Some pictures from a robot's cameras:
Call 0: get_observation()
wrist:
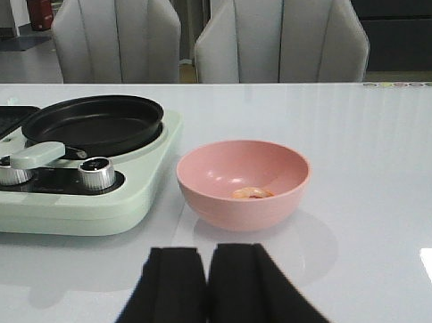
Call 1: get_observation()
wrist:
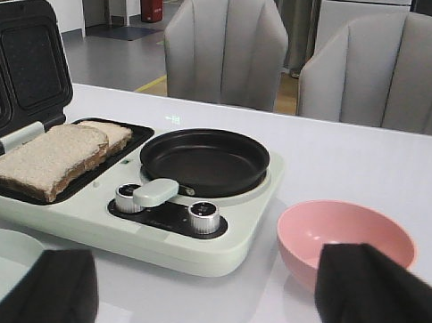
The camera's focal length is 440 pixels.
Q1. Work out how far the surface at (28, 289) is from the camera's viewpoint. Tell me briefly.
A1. Roughly 87 mm.

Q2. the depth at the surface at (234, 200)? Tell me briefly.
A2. Close to 494 mm.

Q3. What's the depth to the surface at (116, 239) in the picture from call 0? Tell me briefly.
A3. Roughly 429 mm.

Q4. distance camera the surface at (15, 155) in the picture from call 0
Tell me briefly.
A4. Around 378 mm.

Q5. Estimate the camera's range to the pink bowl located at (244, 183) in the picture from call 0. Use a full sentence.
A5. The camera is 487 mm from the pink bowl located at (244, 183) in the picture from call 0.

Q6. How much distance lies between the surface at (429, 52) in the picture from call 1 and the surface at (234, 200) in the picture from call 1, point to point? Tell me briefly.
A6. Straight line: 973 mm.

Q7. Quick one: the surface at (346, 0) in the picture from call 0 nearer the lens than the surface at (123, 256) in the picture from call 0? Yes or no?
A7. No.

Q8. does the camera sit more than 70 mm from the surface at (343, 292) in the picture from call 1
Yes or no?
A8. Yes.

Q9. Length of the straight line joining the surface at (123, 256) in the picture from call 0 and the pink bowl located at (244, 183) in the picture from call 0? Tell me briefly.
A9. Approximately 157 mm.

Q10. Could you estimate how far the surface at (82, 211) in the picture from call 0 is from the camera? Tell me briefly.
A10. That's 380 mm.

